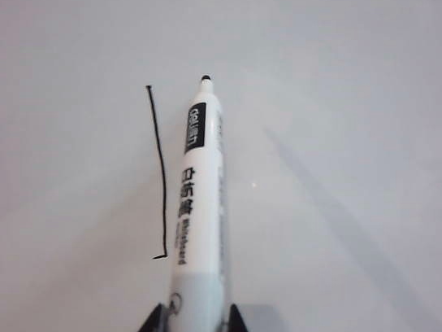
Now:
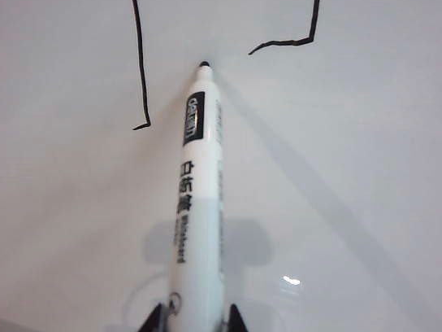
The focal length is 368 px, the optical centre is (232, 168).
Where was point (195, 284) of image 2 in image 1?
moved
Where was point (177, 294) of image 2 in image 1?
on the gripper
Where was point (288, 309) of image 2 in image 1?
out of view
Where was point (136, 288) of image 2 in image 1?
out of view
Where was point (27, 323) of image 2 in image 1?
out of view
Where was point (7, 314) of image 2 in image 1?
out of view
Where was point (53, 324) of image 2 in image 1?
out of view
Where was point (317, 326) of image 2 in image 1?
out of view
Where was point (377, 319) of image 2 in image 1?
out of view
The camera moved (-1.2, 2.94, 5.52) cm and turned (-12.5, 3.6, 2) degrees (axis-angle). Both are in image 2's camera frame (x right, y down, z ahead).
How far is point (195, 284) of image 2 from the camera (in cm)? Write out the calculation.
Same point in image 1: it moved, so can't triangulate
Depth by eye: about 9.6 cm
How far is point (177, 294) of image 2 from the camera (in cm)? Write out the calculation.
Same point in image 1: it moves with the camera, so can't triangulate
Depth by eye: about 9.5 cm
